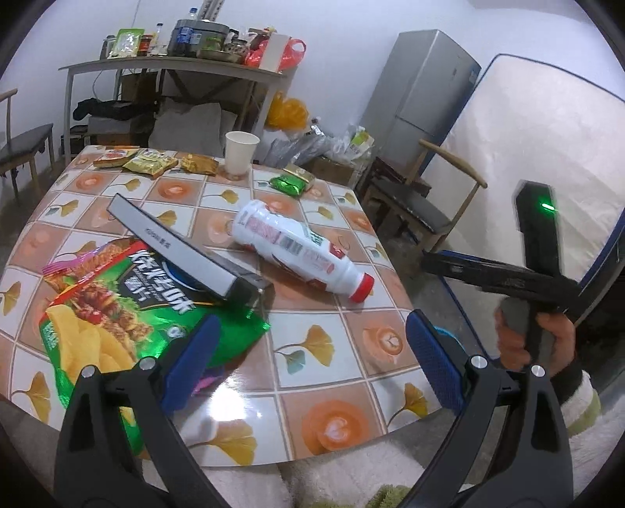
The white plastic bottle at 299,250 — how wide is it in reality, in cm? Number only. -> 6
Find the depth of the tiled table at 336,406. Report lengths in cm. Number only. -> 20
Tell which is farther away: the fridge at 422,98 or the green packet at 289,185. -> fridge
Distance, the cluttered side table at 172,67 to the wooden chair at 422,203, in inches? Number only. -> 52
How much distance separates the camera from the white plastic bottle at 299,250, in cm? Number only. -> 29
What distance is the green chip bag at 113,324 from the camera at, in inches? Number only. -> 5
